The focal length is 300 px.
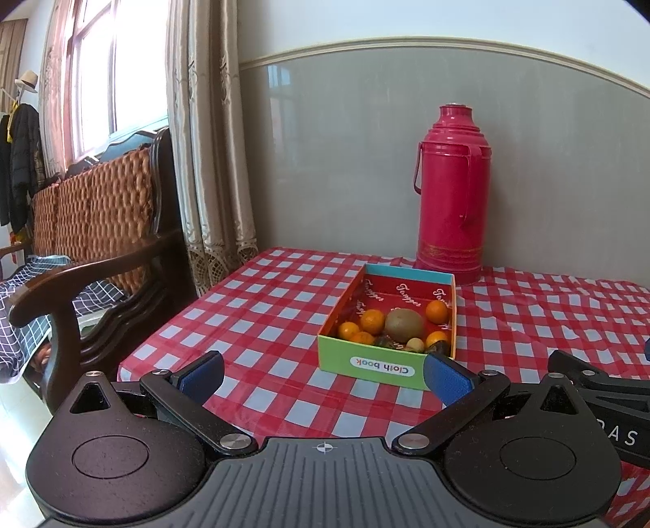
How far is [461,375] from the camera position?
0.328 feet

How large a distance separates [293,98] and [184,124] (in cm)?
29.2

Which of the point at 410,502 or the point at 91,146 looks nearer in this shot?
the point at 410,502

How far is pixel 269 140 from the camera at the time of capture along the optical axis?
756mm

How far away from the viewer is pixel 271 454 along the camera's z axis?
0.185 ft

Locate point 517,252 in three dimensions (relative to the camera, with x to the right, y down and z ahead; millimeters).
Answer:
(473, -71, 637)

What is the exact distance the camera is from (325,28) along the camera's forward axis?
1.894ft

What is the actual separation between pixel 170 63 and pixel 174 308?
74.6cm

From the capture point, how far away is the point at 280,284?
0.616m

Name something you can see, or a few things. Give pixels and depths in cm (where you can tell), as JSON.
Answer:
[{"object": "flask", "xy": [453, 195], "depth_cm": 50.8}, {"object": "checked cloth", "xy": [264, 309], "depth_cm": 52.6}, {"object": "small pale fruit", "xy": [415, 344]}, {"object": "chair", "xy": [102, 228], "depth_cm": 89.9}, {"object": "kiwi", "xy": [404, 324], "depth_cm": 40.9}, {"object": "box", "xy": [380, 368], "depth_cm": 34.3}]

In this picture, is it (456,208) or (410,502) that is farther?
(456,208)

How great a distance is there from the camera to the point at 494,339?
0.415 meters

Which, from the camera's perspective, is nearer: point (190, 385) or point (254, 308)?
point (190, 385)

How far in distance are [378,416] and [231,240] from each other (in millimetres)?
651

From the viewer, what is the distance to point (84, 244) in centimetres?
97.0

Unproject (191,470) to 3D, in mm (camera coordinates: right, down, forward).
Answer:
(-27, 38, 48)

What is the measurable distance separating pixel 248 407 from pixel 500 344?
1.212ft

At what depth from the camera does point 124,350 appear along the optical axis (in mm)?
668
